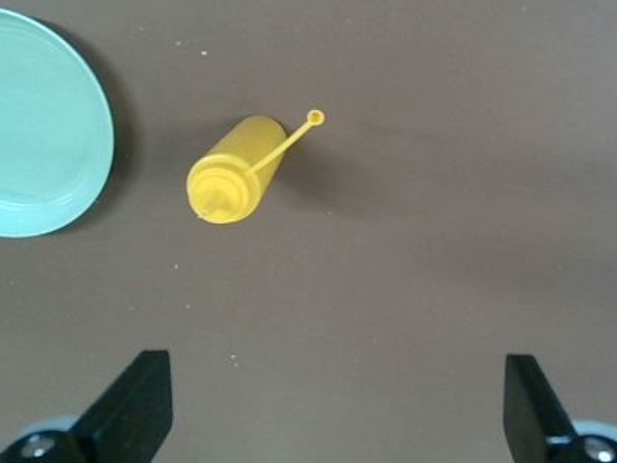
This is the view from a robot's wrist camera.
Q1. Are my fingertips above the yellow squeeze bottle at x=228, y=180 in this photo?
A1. no

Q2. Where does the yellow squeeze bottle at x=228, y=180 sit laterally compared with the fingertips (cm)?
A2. left 8.4

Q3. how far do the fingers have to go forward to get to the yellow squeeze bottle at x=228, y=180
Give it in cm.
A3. 19.9

